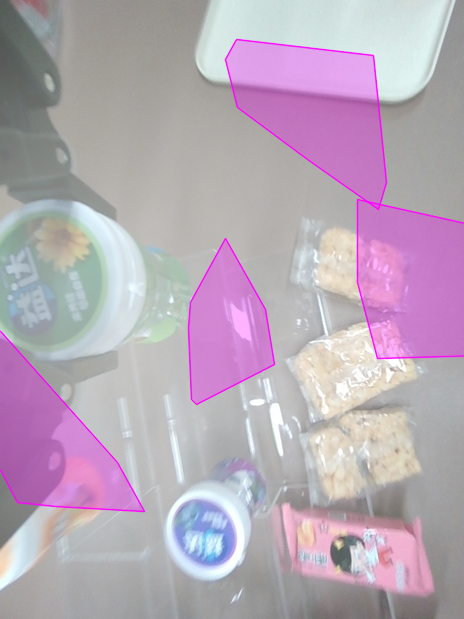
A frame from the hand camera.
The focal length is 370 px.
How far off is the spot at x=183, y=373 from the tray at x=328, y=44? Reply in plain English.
I'd say 40.5 cm.
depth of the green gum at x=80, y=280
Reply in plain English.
11.6 cm or so.
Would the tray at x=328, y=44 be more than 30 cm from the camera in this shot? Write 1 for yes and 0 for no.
1
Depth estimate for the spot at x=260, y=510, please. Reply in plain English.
Maybe 29.4 cm.
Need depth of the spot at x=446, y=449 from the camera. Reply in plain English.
The camera is 35.5 cm from the spot at x=446, y=449.
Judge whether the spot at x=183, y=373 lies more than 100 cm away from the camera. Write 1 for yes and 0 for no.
0
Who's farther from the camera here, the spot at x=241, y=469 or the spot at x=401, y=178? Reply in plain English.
The spot at x=401, y=178 is farther.
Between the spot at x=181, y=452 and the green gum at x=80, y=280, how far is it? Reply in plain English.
The distance is about 35.2 cm.
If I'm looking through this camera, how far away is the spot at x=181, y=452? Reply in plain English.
That's 42.5 cm.
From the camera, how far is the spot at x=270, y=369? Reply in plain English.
Depth: 40.5 cm.
